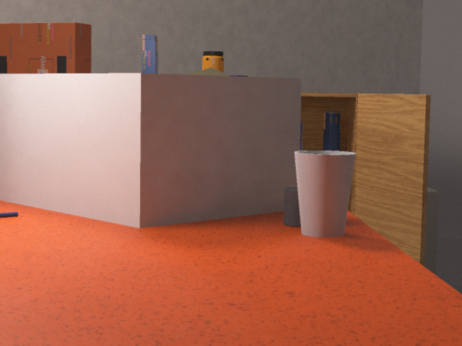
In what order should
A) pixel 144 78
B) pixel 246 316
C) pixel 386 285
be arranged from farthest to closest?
pixel 144 78 → pixel 386 285 → pixel 246 316

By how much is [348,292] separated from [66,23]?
99.0cm

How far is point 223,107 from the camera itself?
1046 mm

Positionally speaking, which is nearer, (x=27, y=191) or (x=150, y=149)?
(x=150, y=149)

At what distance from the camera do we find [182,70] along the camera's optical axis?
4945 mm

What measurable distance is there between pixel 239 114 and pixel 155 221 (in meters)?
0.174

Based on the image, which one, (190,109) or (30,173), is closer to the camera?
(190,109)

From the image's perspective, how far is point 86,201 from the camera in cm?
104.6

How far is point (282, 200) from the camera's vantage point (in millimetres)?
1130

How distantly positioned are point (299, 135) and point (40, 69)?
1.982 ft

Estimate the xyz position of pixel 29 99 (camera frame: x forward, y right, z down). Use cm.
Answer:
(112.7, -25.7, -9.3)

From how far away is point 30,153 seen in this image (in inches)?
44.52

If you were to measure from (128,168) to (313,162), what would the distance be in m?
0.209

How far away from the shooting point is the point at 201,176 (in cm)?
103.0

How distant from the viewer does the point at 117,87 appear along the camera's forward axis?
38.97 inches

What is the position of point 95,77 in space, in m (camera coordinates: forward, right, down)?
(1.019, -0.156, -0.110)

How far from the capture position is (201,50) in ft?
16.485

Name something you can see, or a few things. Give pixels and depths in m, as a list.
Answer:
- cup (323, 191): 0.922 m
